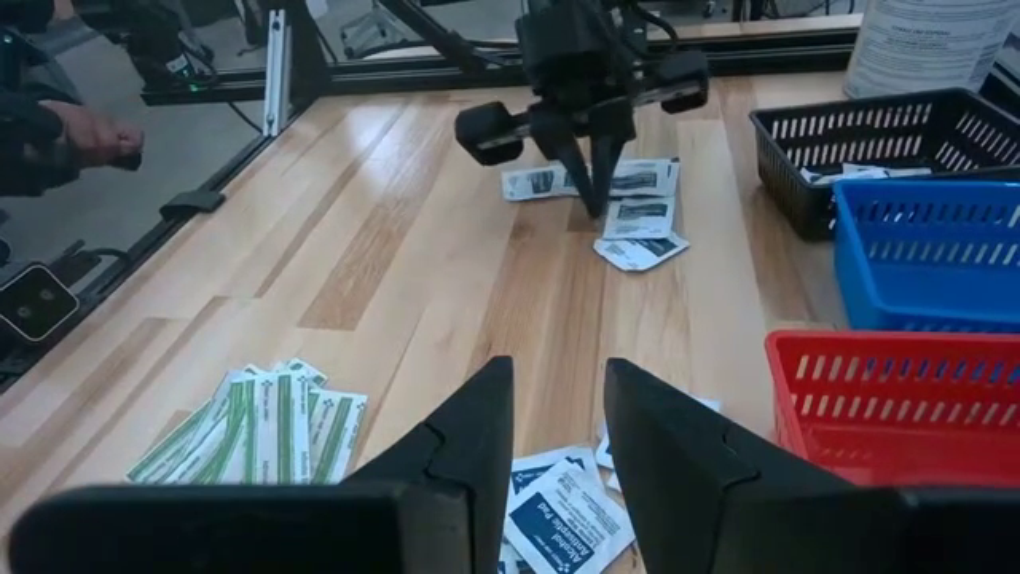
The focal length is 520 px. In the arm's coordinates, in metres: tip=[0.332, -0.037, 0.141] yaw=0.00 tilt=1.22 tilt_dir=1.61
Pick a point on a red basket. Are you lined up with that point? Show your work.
Red basket: at (898, 401)
Going straight down, the gripper lands: below the image
Error right in the image ≈ 0.156 m
Error up in the image ≈ 0.076 m
Image right, in the arm's axes = (cos(yaw), sin(yaw)) = (cos(0.00), sin(0.00)) = (1.000, 0.000)
Image up, in the arm's axes = (-sin(yaw), cos(yaw)) = (0.000, 1.000)
Move = error right × image right + error up × image up = 0.156 × (1.000, 0.000) + 0.076 × (0.000, 1.000) = (0.156, 0.076) m
Target = tip + move = (0.332, -0.037) + (0.156, 0.076) = (0.488, 0.039) m
Length of the move = √(0.156² + 0.076²) = 0.174 m
Lined up (within 0.02 m)? 0.174 ≥ 0.02, so no
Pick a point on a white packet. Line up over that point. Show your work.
White packet: at (631, 254)
Going straight down, the gripper lands: below the image
Error right in the image ≈ 0.060 m
Error up in the image ≈ 0.224 m
Image right, in the arm's axes = (cos(yaw), sin(yaw)) = (cos(0.00), sin(0.00)) = (1.000, 0.000)
Image up, in the arm's axes = (-sin(yaw), cos(yaw)) = (0.000, 1.000)
Move = error right × image right + error up × image up = 0.060 × (1.000, 0.000) + 0.224 × (0.000, 1.000) = (0.060, 0.224) m
Target = tip + move = (0.332, -0.037) + (0.060, 0.224) = (0.392, 0.187) m
Length of the move = √(0.060² + 0.224²) = 0.232 m
Lined up to begin with (within 0.02 m)? 0.232 ≥ 0.02, so no
